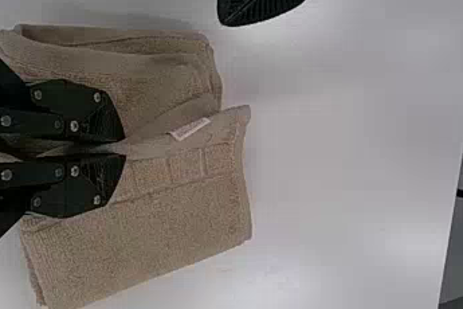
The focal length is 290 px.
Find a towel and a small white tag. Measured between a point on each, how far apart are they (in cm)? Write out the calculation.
Towel: pixel (172, 219), depth ≈ 25.5 cm
Small white tag: pixel (181, 133), depth ≈ 23.7 cm
Gap in the image plane ≈ 7.5 cm
Depth gap = 25.5 − 23.7 = 1.8 cm
Distance = √(gap in the image plane² + depth gap²) = √(7.5² + 1.8²) = 7.7 cm
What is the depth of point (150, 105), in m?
0.24
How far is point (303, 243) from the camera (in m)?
0.37
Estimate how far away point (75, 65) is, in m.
0.21
